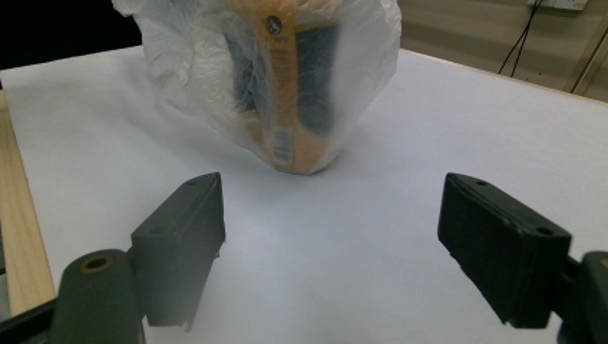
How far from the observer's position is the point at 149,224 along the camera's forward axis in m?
0.07

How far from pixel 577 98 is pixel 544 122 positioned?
87mm

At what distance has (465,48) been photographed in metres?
1.42

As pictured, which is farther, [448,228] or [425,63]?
[425,63]

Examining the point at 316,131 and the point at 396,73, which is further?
the point at 396,73

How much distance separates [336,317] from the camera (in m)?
0.16

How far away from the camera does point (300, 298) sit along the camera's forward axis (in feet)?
0.56

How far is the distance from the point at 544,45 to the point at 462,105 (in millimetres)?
1225

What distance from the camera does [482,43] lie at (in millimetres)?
1357

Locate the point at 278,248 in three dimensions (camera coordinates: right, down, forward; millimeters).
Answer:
(-16, 49, 199)

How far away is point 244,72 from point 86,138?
0.19 meters

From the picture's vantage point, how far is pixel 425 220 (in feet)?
0.71

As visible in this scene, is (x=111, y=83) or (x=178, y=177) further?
(x=111, y=83)

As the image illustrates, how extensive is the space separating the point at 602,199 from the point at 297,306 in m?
0.24

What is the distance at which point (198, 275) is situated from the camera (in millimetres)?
79

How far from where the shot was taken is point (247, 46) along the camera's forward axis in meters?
0.22

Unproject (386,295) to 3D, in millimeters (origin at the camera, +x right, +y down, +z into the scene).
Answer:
(46, 69, 172)

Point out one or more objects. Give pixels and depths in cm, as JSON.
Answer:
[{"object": "bag", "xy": [273, 70], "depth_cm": 20.6}]
